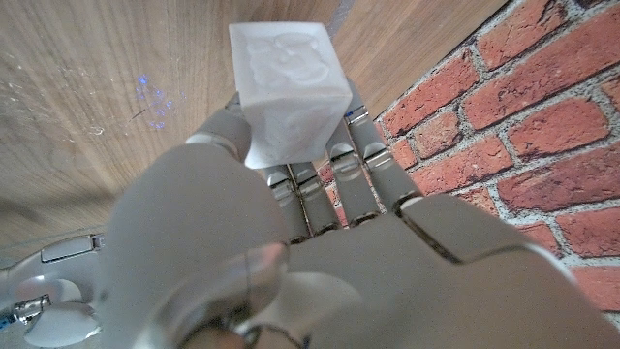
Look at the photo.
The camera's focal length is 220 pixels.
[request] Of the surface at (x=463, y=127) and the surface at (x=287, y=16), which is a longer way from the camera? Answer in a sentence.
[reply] That's the surface at (x=463, y=127).
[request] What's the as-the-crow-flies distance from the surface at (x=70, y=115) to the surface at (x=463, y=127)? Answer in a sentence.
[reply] The distance is about 53.5 cm.
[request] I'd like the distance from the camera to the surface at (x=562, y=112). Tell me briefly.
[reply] Looks like 28.8 cm.
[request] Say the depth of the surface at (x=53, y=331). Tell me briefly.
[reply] Around 23.9 cm.
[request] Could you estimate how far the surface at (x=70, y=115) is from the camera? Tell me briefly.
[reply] About 21.1 cm.
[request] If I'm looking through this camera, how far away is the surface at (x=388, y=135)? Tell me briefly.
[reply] Around 49.9 cm.
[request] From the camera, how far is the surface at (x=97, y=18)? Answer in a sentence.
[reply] Its depth is about 15.2 cm.
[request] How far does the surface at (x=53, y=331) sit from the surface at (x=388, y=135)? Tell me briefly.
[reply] About 59.4 cm.
